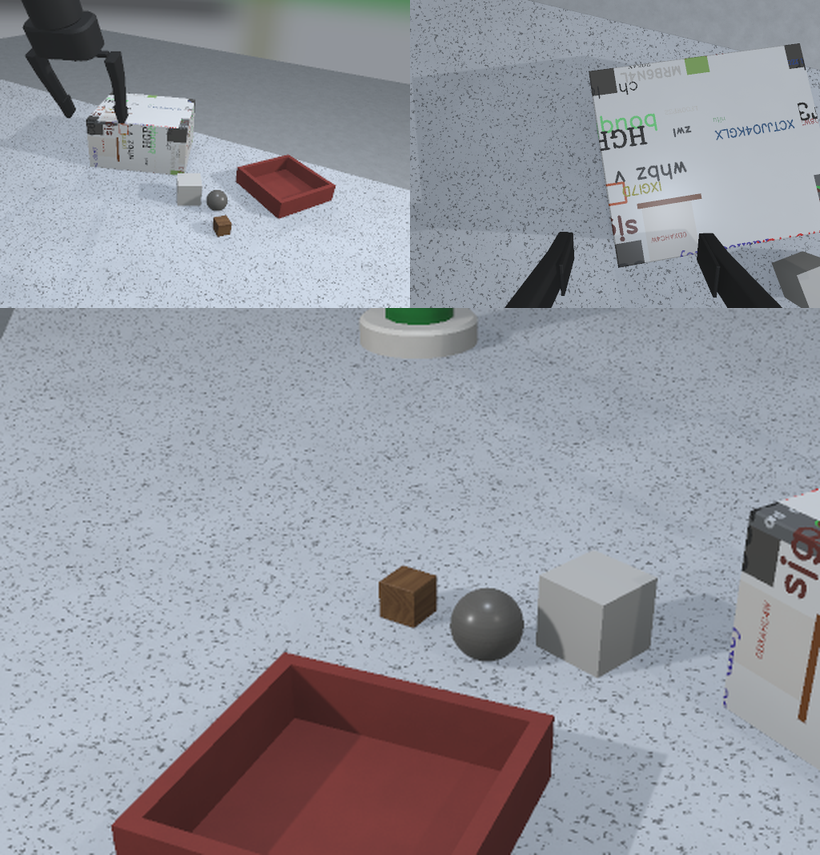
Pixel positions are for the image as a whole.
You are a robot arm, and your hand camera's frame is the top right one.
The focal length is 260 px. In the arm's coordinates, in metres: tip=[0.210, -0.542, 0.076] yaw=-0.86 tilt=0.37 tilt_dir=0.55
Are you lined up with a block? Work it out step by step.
Block: at (800, 279)
Spot straight below the gripper: (635, 245)
Gap right in the image ≈ 0.149 m
Gap up in the image ≈ -0.042 m
Image right, in the arm's axes = (cos(yaw), sin(yaw)) = (cos(-0.86), sin(-0.86)) = (0.652, -0.758)
Image up, in the arm's axes = (-sin(yaw), cos(yaw)) = (0.758, 0.652)
Move = gap right × image right + gap up × image up = 0.149 × (0.652, -0.758) + (-0.042) × (0.758, 0.652) = (0.065, -0.140) m
New position = tip + move = (0.210, -0.542) + (0.065, -0.140) = (0.275, -0.682) m
Length of the move = √(0.065² + (-0.140)²) = 0.154 m
Lined up (within 0.02 m)? 0.154 ≥ 0.02, so no
